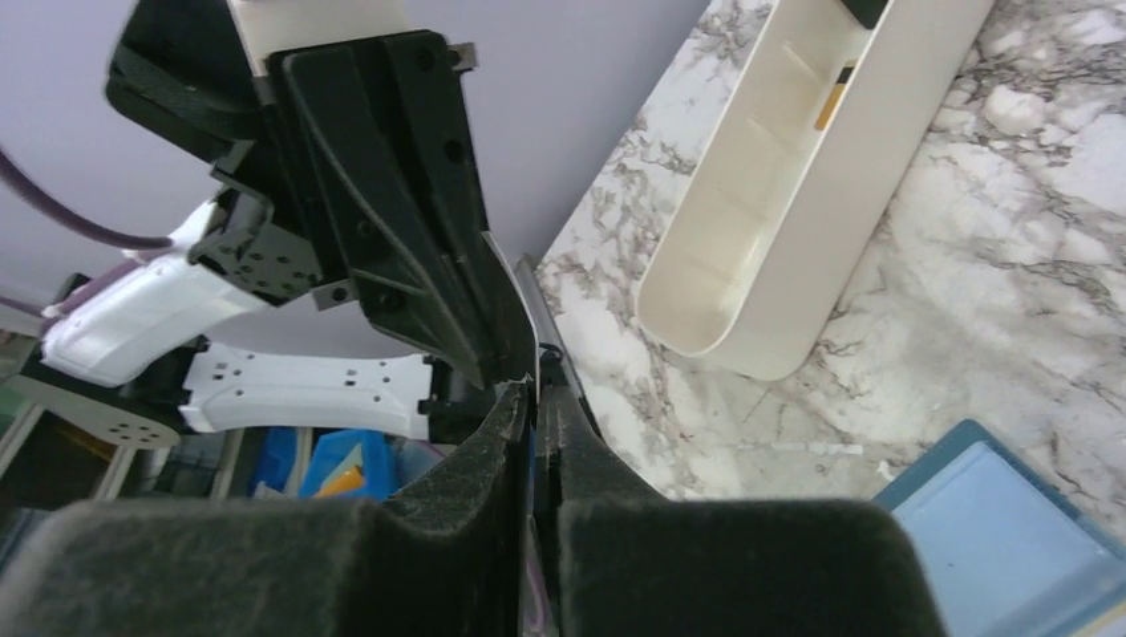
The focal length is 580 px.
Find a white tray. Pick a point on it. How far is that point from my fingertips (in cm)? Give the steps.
Where the fingertips would meet: pixel (540, 393), depth ≈ 14.9 cm
White tray: pixel (842, 165), depth ≈ 33.1 cm
Ahead = object depth − fingertip depth = 33.1 − 14.9 = 18.2 cm
Right of the fingertips ≈ 16.6 cm
Down from the fingertips ≈ -10.9 cm
Straight-line distance = √(ahead² + right² + down²) = √(18.2² + 16.6² + (-10.9)²) = 26.9 cm
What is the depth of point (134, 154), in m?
0.59
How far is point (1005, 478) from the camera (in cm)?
25.7
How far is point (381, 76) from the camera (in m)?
0.19
